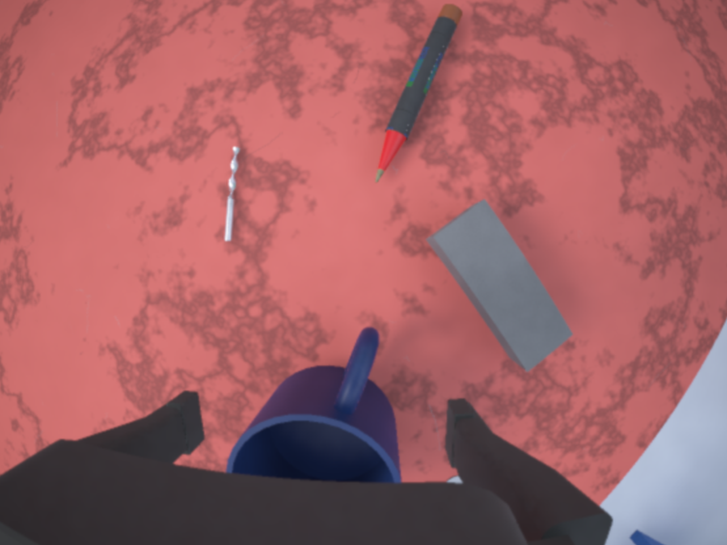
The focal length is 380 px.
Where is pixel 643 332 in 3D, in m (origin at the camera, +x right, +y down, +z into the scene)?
(0.199, 0.042, 0.219)

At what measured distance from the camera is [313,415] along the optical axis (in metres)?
0.154

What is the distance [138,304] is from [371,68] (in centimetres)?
22.0

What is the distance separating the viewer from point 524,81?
216 mm

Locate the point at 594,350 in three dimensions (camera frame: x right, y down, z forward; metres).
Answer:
(0.155, 0.052, 0.222)

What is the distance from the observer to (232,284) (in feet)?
0.753

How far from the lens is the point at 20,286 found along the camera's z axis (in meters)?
0.239

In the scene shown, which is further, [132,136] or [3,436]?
[3,436]

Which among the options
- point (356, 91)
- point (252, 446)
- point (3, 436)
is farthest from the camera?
point (3, 436)

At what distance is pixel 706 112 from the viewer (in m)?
0.208

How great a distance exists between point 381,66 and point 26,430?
17.23 inches

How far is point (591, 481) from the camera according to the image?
0.226 m

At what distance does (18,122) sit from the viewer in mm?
233

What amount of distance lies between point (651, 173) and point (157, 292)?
0.354m

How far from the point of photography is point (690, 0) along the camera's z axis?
201 mm

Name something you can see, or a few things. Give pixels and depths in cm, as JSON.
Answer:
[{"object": "mug", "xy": [318, 440], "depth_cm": 22.8}, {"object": "marker", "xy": [418, 84], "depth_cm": 20.5}, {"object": "block", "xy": [501, 284], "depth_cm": 19.1}]

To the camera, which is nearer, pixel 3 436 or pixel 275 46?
pixel 275 46

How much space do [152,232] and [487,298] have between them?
0.214m
